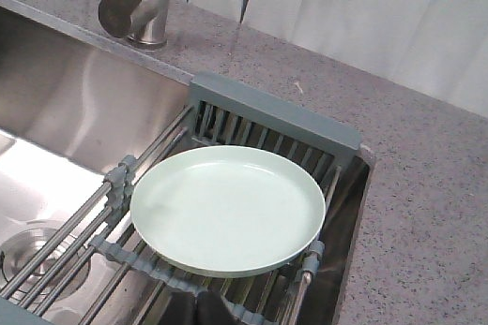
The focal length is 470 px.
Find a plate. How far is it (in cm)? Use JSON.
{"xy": [226, 211], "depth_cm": 45.5}
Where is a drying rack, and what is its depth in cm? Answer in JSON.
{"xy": [228, 112], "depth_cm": 51.1}
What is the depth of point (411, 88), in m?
0.598
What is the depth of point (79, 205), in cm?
62.0
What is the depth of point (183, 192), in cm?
47.3
